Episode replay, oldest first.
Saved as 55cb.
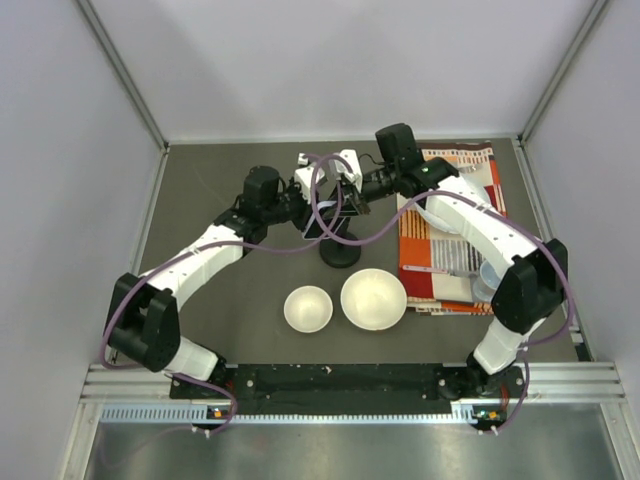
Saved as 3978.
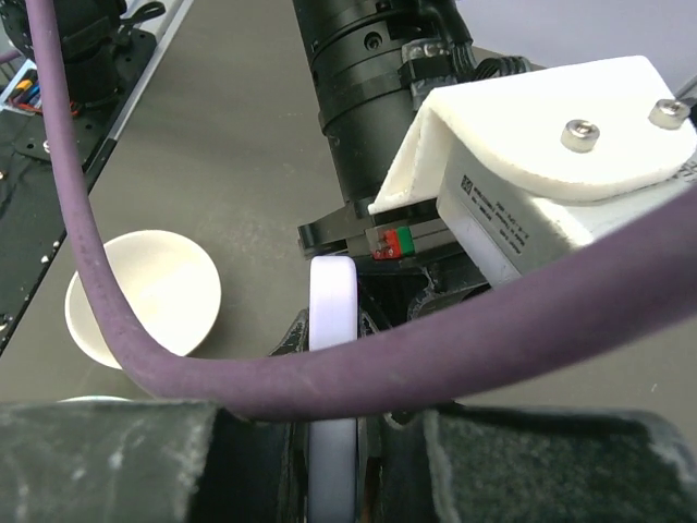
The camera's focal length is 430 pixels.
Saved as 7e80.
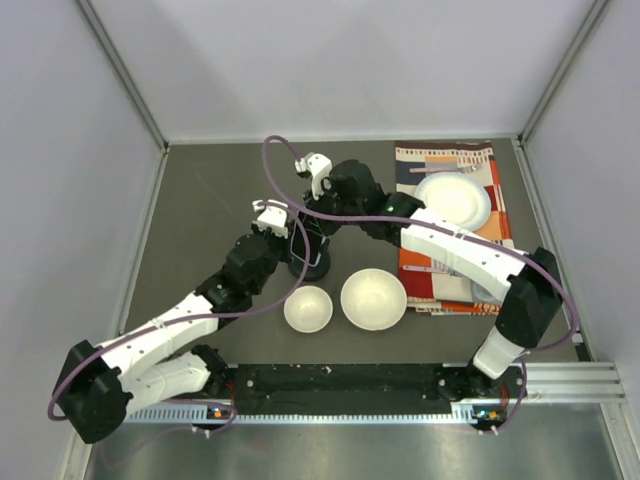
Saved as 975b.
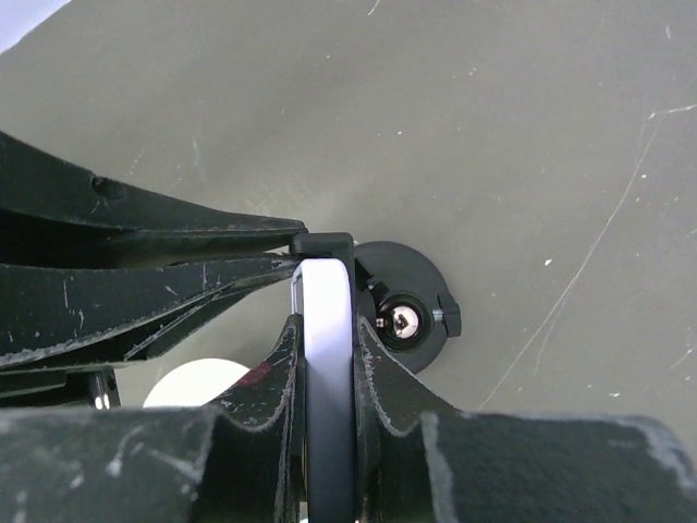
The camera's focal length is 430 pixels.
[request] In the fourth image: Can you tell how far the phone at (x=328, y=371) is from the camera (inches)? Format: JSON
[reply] {"estimate_in": 4.1}
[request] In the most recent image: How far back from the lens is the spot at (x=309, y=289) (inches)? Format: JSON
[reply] {"estimate_in": 4.2}
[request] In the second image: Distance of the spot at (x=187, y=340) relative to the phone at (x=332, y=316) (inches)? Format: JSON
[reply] {"estimate_in": 10.3}
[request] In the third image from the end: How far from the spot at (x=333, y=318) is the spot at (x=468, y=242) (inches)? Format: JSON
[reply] {"estimate_in": 1.5}
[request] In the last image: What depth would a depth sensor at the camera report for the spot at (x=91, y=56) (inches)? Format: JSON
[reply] {"estimate_in": 17.3}
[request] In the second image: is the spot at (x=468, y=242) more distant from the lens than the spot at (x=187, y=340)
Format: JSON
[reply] {"estimate": false}
